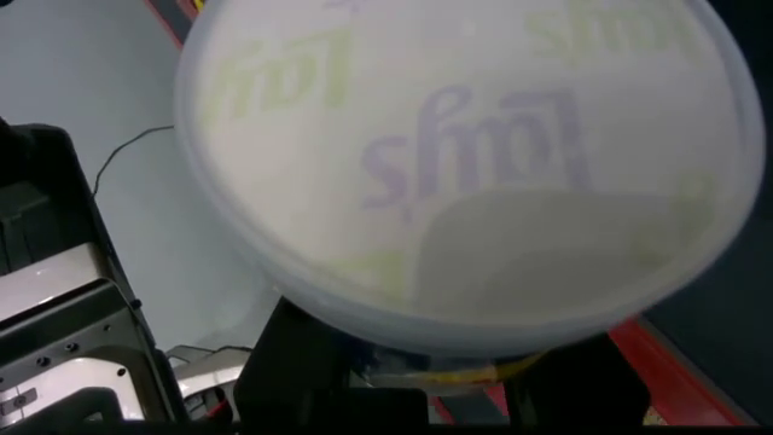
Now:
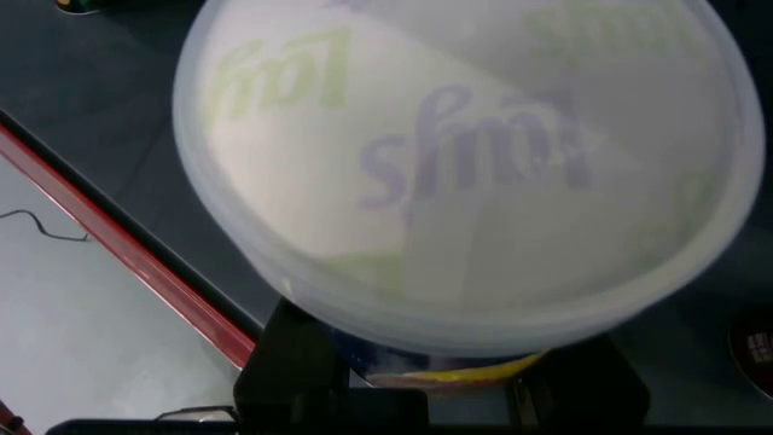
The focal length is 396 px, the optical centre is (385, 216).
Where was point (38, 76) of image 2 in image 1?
out of view
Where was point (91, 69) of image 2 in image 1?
out of view
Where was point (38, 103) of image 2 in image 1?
out of view
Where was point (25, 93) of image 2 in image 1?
out of view
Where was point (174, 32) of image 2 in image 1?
out of view
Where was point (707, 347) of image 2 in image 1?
out of view
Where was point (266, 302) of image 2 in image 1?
hidden
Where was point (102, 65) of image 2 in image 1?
out of view
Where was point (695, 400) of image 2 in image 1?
out of view
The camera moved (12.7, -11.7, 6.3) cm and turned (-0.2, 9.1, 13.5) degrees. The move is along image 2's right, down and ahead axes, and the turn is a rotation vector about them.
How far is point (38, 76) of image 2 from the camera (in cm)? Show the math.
Match in image 1: out of view, so can't triangulate
Estimated depth ≈ 35.9 cm
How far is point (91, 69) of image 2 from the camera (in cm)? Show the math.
Match in image 1: out of view, so can't triangulate
Estimated depth ≈ 36.5 cm
